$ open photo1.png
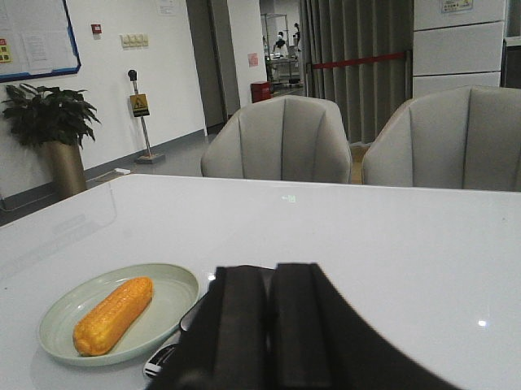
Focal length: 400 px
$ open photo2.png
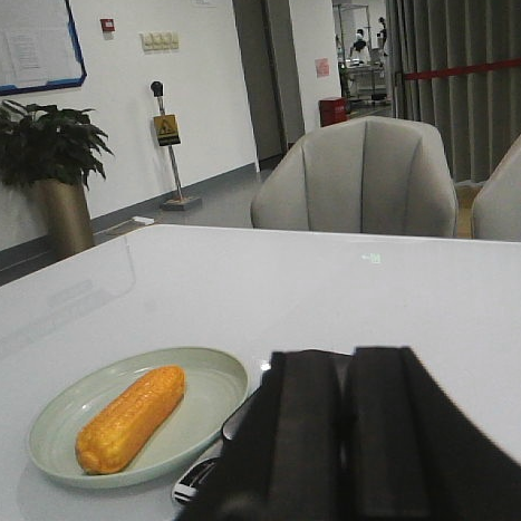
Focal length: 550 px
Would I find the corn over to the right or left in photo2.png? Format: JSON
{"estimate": "left"}
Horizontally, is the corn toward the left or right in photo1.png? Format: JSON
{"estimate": "left"}
